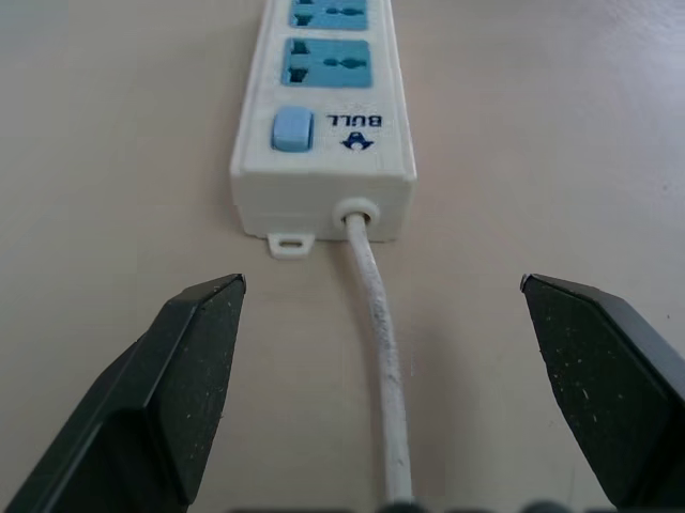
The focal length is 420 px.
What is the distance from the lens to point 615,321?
0.070 meters

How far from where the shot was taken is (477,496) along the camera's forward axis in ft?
0.347

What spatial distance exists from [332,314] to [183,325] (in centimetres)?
6.8

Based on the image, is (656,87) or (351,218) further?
(656,87)

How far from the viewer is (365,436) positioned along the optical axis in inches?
4.45

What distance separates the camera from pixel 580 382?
0.078 meters

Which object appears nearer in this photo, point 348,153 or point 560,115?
point 348,153

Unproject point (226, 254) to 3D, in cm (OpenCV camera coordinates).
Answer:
(-4.1, -0.1, 14.7)

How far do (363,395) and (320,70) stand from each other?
11.2 centimetres

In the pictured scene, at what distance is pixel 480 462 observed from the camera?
0.361ft

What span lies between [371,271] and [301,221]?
0.095ft

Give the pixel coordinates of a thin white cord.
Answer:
(386, 352)

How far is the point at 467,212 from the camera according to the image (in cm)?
16.2

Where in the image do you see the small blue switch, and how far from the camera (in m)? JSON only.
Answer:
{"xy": [290, 130], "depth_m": 0.127}

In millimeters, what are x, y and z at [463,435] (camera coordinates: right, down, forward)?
(33, 49, 114)

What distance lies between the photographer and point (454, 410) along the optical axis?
0.385 ft

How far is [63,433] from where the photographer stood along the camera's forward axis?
55 mm

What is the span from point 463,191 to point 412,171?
0.052 m

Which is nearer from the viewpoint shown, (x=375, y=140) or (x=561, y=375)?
(x=561, y=375)
